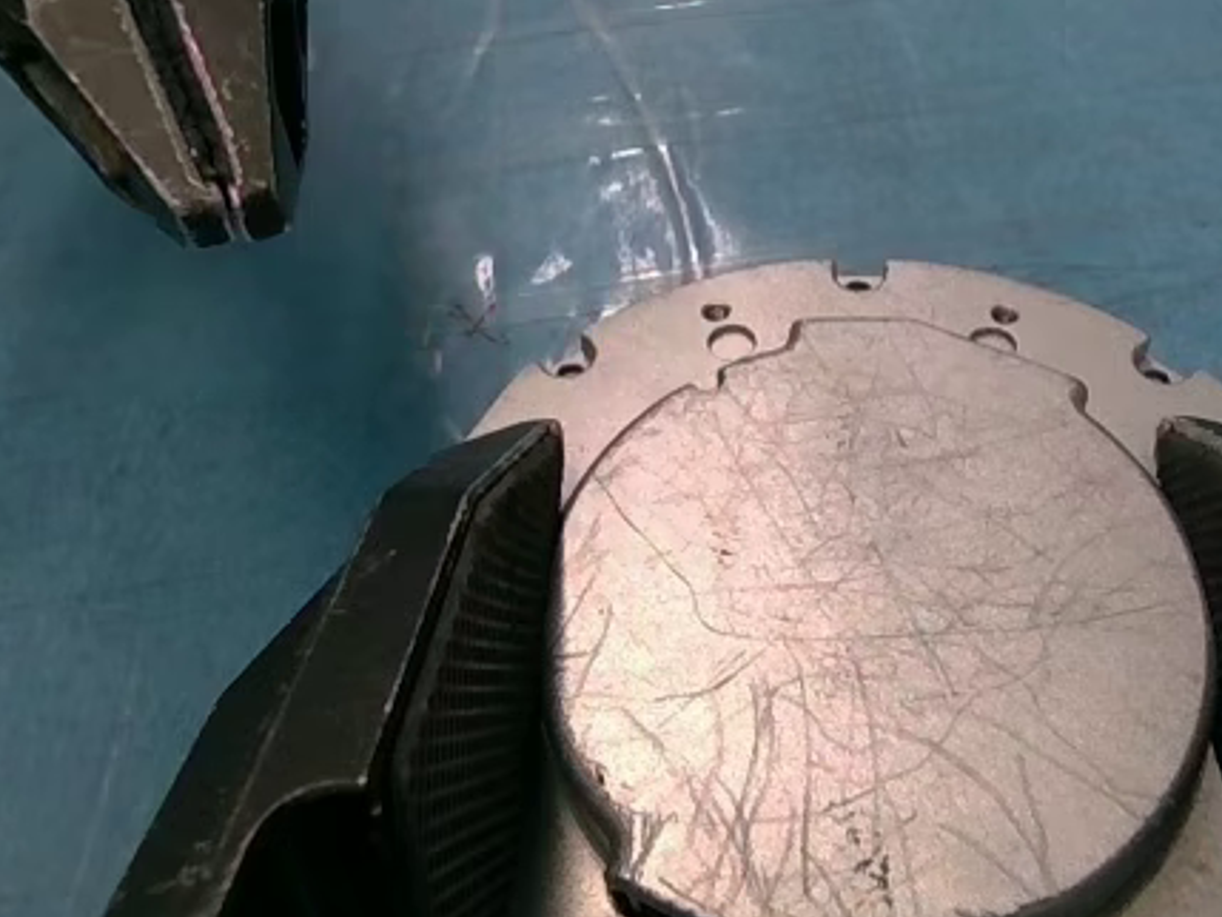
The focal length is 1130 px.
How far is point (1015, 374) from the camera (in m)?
0.103
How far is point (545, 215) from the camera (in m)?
0.196
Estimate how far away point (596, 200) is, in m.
0.198
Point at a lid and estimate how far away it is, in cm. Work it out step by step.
Position in the image: (875, 622)
Edges: (576, 753), (1169, 516)
Size in pixels = sqrt((1169 - 576)^2 + (753 - 516)^2) = 639 px
Real size: about 5.1 cm
Distance = focal length * real size / size in pixels = 1130 * 5.1 / 639 = 9.0 cm
